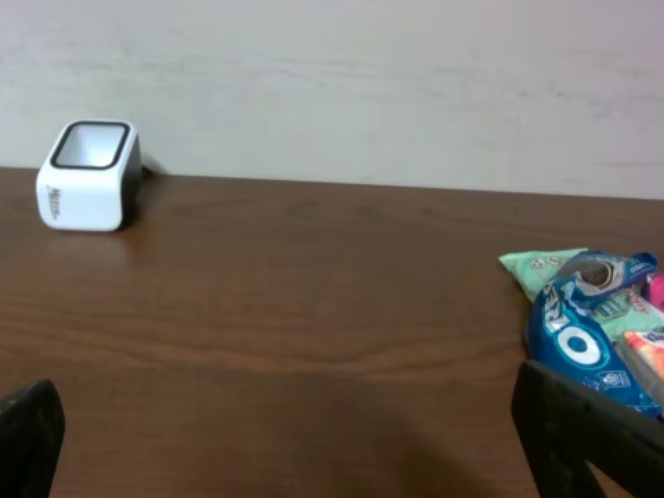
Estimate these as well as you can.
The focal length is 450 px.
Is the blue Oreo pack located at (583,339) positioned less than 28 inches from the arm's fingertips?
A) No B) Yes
B
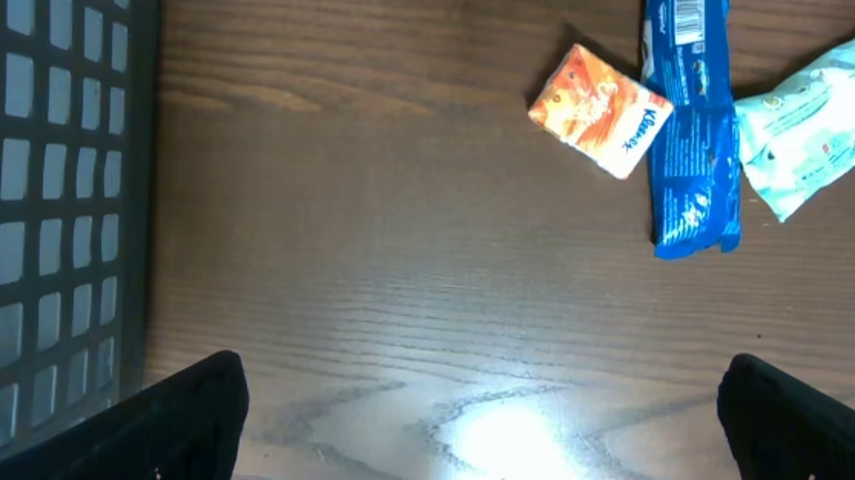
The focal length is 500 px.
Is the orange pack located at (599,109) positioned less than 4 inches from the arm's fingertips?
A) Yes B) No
B
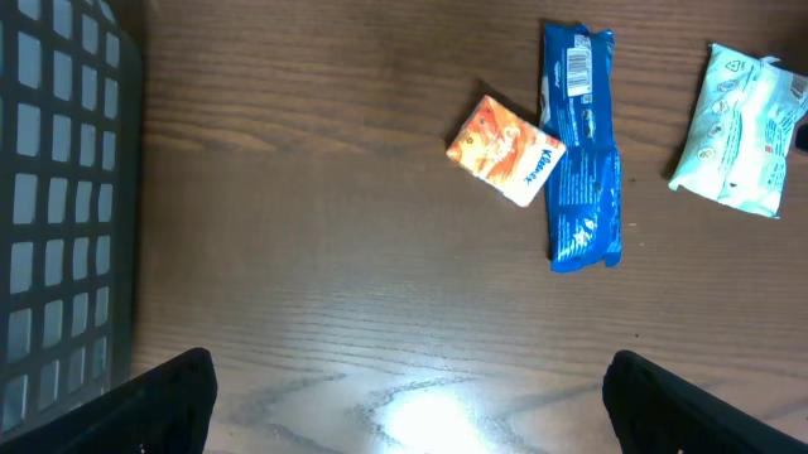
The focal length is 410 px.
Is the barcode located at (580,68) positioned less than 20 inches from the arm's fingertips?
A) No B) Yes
B
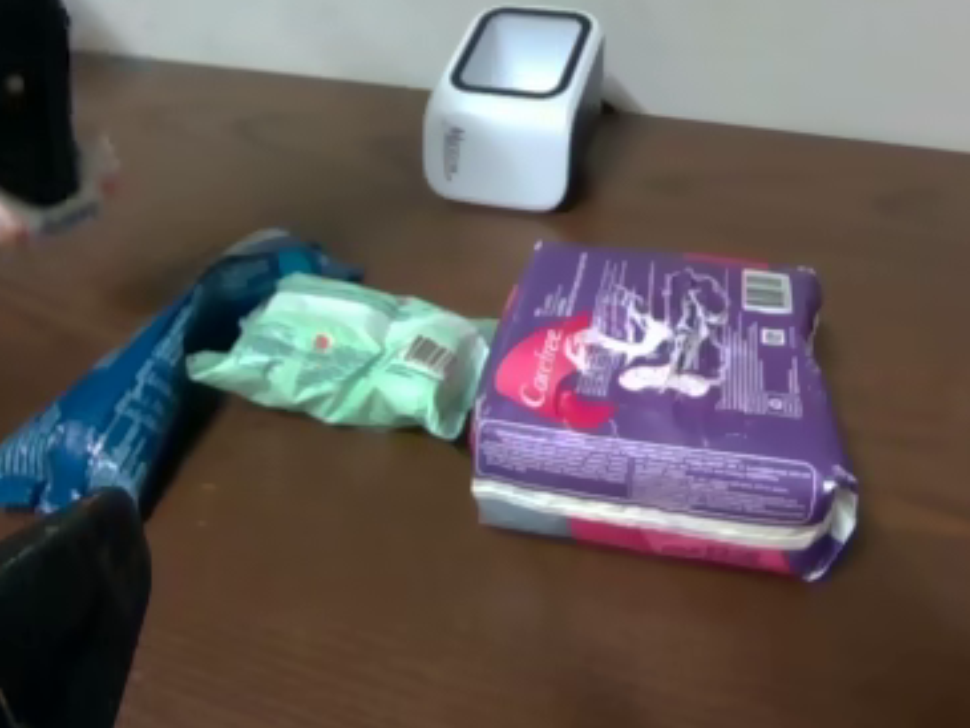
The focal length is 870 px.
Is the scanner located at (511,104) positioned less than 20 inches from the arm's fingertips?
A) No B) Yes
B
